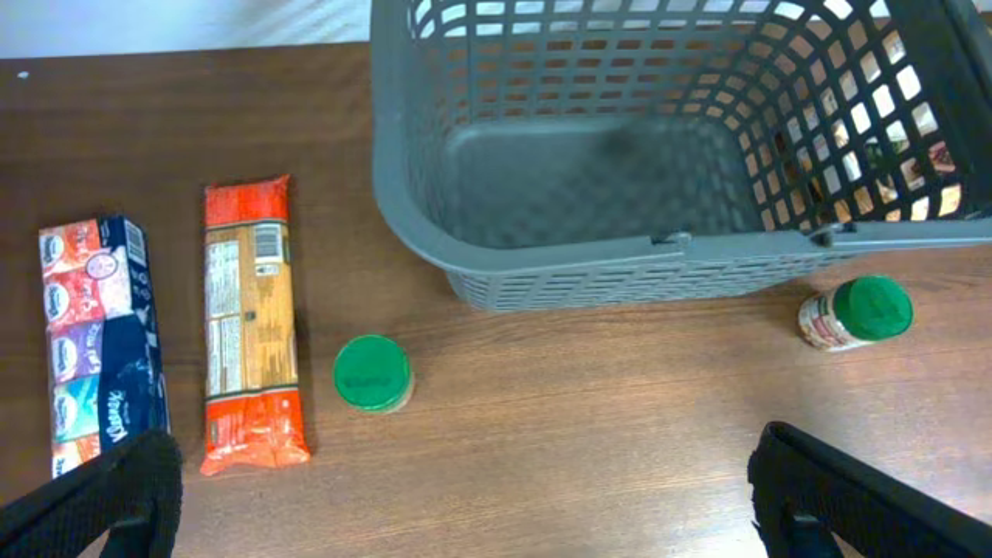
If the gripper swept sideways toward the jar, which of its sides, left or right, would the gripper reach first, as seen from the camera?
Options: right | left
right
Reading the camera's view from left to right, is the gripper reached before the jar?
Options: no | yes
no
